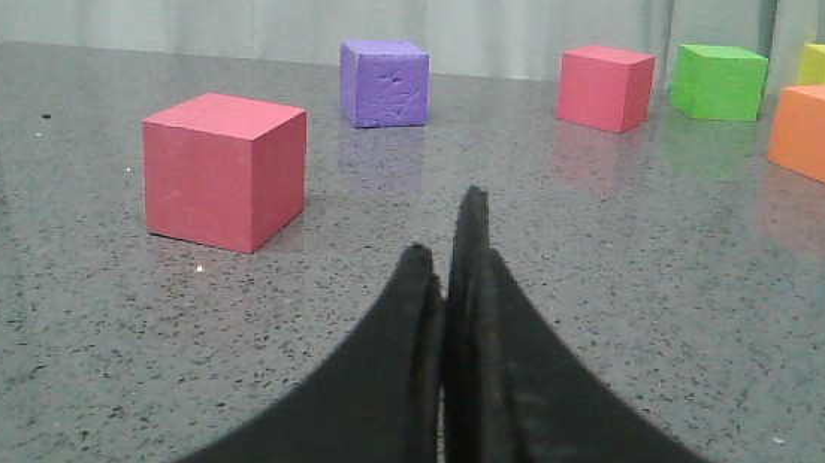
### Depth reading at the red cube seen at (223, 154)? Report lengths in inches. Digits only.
13.9

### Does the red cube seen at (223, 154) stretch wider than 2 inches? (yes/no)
yes

